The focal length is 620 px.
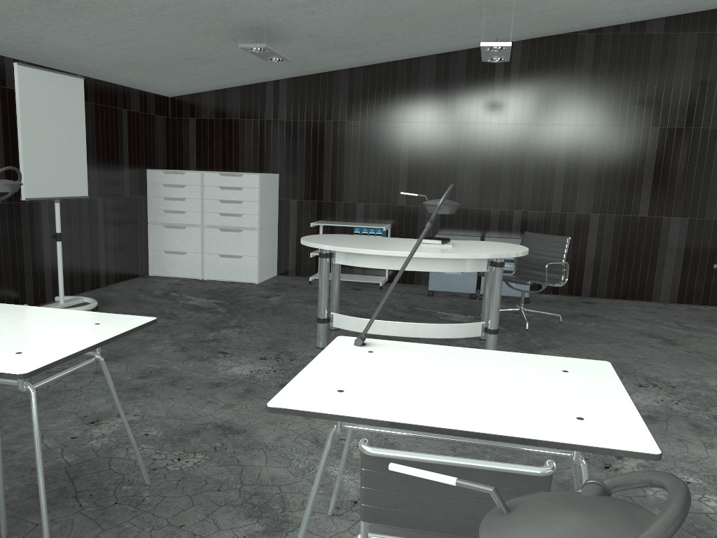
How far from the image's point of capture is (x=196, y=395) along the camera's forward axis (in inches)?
132

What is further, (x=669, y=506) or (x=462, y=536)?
(x=462, y=536)

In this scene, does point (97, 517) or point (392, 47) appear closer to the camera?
point (97, 517)

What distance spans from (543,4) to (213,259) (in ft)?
13.2

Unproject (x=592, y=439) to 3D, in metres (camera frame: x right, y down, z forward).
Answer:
(0.52, 0.38, 1.39)

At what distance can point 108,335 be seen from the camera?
6.82 feet

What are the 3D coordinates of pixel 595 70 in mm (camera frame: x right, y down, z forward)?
(2358, -1975, 6179)

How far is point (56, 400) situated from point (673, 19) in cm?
619

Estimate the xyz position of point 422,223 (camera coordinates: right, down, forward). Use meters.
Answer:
(0.70, -0.50, 6.75)

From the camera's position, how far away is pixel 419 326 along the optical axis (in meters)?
4.05

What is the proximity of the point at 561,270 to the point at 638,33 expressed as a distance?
266 cm

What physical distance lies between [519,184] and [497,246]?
7.66 feet

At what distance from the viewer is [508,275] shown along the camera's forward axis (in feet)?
17.2

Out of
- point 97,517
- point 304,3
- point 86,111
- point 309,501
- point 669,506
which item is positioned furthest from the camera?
point 86,111

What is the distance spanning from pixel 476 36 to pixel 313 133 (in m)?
2.01

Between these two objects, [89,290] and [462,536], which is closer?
[462,536]

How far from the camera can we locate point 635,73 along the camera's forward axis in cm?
610

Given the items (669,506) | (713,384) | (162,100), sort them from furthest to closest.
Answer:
(162,100) > (713,384) > (669,506)

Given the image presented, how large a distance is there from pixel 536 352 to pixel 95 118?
4.48 m

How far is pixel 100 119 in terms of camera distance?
5.92 meters

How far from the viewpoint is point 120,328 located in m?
2.16

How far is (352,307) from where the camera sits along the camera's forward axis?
18.5ft

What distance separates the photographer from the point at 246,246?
6580mm
